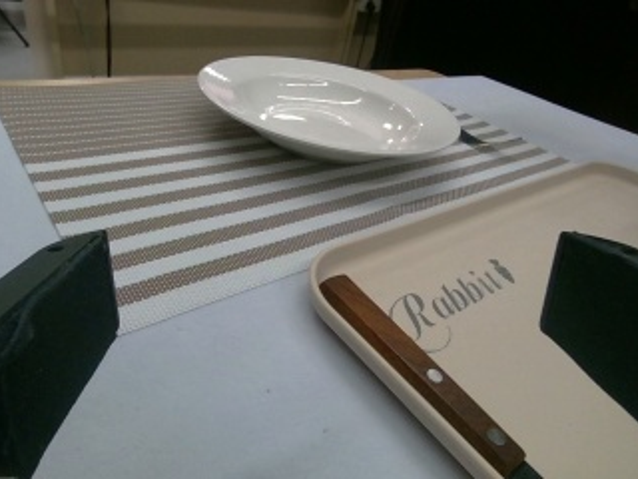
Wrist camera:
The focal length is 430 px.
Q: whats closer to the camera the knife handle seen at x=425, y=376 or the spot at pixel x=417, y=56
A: knife handle seen at x=425, y=376
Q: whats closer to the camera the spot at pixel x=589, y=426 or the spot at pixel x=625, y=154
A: spot at pixel x=589, y=426
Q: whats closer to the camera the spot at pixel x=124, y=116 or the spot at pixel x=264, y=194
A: spot at pixel x=264, y=194
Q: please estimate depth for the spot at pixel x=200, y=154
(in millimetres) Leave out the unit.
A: 302
